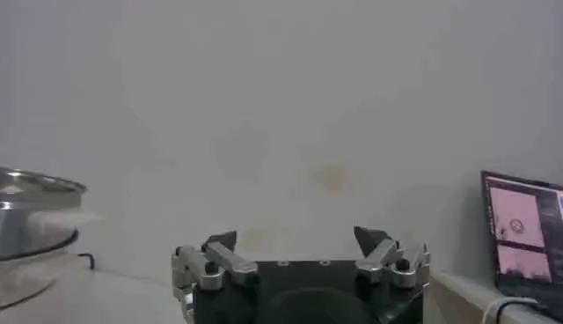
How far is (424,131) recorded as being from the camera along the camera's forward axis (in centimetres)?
67.6

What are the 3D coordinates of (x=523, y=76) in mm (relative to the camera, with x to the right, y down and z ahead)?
(571, -213, 673)

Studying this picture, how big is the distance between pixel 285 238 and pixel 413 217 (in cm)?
30.4

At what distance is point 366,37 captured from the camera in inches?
26.78

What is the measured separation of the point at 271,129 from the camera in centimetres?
68.3

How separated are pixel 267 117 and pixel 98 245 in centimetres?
50.7

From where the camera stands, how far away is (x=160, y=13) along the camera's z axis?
69.6 cm

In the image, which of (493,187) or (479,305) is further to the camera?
(493,187)

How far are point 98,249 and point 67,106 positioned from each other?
0.36 meters

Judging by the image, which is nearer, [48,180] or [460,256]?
[48,180]

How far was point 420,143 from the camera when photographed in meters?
0.68

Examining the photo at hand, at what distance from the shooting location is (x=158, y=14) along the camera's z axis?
697 mm

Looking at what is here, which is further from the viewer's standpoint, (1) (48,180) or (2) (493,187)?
(2) (493,187)

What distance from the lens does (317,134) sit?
0.68 metres

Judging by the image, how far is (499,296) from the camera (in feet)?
1.69

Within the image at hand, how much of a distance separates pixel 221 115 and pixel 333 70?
289 mm

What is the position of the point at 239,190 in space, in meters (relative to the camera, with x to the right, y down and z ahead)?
(-0.104, 0.058, 0.680)

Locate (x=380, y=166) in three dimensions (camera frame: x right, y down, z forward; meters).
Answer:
(0.228, 0.001, 0.676)

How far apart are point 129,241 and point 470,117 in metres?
0.86

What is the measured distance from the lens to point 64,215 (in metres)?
0.35

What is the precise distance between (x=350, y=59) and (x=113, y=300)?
0.72m
